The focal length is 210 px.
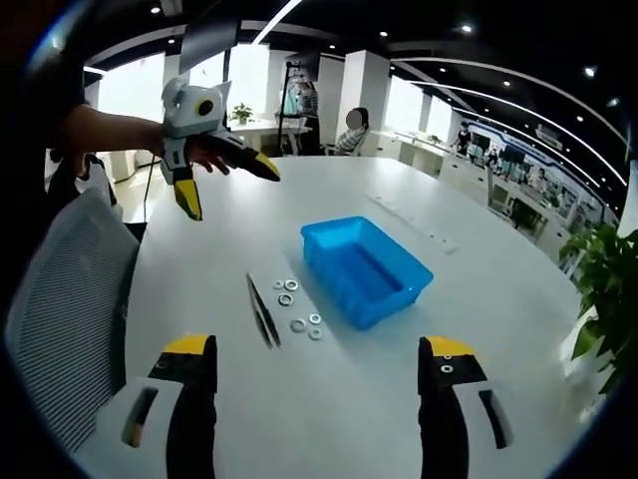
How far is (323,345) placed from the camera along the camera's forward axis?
8.43 inches

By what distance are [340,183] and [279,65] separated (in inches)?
146.46

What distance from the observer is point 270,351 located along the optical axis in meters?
0.200

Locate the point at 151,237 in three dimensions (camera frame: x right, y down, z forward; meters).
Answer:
(-0.338, -0.014, 0.321)

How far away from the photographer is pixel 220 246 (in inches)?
12.96

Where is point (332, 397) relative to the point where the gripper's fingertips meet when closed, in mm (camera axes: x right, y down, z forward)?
(8, 88, 40)

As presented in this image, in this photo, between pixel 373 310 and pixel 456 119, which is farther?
pixel 456 119

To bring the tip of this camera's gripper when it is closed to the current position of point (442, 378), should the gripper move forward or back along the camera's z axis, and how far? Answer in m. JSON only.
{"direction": "back", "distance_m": 0.061}

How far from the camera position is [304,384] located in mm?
174

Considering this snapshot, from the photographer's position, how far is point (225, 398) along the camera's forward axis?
0.146m

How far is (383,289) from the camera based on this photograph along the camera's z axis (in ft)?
0.956

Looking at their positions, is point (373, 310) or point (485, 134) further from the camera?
point (485, 134)

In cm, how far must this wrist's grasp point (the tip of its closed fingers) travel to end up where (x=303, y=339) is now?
10.5

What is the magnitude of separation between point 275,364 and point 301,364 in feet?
0.088

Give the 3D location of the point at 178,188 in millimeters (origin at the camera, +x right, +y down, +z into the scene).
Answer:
(-161, -63, 195)

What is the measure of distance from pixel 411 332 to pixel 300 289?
6.22 inches

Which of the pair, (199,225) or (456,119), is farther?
(456,119)

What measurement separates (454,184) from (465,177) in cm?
17.8

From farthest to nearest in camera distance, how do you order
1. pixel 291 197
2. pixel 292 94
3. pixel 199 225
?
pixel 292 94, pixel 291 197, pixel 199 225

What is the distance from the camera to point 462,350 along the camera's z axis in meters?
0.080

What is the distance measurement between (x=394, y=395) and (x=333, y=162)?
87.2 centimetres

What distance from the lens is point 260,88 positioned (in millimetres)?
2857

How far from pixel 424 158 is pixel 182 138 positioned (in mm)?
3428

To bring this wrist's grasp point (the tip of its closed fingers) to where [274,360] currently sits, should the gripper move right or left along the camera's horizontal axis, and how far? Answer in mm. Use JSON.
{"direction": "left", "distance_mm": 52}

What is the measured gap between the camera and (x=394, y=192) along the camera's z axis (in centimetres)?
64.7

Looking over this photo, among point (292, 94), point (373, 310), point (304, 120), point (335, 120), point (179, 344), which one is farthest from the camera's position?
point (335, 120)

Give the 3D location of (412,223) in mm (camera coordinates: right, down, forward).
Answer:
(224, -51, 480)
